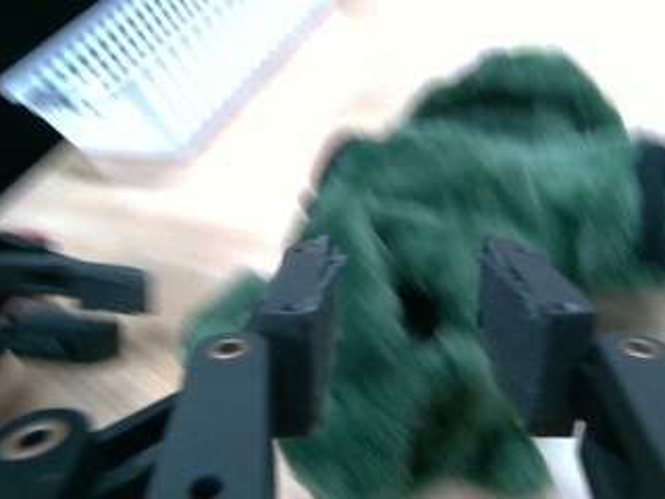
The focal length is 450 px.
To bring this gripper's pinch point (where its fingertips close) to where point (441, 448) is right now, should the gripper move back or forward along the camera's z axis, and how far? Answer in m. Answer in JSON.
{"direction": "forward", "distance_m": 0.029}

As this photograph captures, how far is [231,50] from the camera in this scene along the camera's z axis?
0.407m

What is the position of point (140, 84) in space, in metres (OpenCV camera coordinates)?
(-0.143, -0.124, 0.351)

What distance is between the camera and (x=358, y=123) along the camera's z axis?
1.056 ft

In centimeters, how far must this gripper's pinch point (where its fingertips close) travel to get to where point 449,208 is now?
5.2

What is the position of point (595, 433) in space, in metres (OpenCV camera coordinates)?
(0.040, 0.028, 0.065)

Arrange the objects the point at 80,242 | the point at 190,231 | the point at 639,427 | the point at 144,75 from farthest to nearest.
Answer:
the point at 80,242
the point at 144,75
the point at 190,231
the point at 639,427

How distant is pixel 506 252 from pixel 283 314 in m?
0.047

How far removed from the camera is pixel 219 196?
34.2cm

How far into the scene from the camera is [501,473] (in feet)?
0.447

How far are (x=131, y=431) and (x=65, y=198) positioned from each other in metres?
0.467

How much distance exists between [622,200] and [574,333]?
0.093 m

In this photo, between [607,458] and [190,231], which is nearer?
[607,458]

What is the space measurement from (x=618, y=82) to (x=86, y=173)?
1.557 feet

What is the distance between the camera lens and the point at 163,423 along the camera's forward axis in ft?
0.223

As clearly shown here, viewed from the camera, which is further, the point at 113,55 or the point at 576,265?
the point at 113,55

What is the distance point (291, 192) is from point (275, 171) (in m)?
0.033

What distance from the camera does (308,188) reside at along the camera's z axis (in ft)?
0.984

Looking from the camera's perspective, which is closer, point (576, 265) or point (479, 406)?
point (479, 406)

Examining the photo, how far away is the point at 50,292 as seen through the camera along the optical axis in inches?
9.34

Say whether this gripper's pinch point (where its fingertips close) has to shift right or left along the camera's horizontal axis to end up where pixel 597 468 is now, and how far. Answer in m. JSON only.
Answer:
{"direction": "right", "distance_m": 0.020}

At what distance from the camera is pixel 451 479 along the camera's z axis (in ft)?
0.482

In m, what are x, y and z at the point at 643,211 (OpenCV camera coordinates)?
(0.098, -0.012, 0.134)

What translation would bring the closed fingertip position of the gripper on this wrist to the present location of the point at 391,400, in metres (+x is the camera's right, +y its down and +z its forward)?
(0.000, 0.037, 0.024)

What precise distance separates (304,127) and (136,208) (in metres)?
0.157

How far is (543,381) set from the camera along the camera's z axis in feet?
0.229

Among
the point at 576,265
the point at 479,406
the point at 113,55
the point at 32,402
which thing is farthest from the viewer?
the point at 113,55
